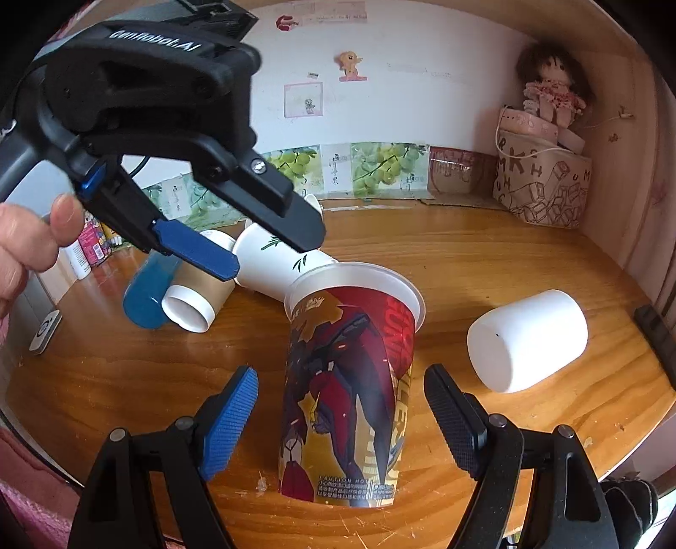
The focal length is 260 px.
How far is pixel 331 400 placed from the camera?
0.100 meters

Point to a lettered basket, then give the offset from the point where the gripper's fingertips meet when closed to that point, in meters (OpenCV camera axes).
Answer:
(545, 186), offset (0.365, -0.238, 0.202)

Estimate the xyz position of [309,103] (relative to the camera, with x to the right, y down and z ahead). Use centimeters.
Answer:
(-5.9, -35.8, 37.8)

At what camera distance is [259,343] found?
8.36 inches

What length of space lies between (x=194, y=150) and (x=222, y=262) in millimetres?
97

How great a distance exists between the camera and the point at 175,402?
165 mm

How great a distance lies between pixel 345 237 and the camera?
347 mm

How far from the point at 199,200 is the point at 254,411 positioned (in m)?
0.505

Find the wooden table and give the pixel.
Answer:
(465,262)

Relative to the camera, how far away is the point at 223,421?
7.6 centimetres

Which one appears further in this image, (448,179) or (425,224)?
(448,179)

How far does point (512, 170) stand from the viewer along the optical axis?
0.374 meters

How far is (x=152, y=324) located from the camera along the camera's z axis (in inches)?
8.58

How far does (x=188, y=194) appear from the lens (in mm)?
475

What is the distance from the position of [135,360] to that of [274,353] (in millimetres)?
155

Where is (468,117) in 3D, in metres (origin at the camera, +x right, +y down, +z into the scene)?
(0.252, -0.362, 0.384)

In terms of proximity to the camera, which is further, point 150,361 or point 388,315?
point 150,361

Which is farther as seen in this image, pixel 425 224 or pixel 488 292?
pixel 425 224

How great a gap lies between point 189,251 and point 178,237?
0.011 m
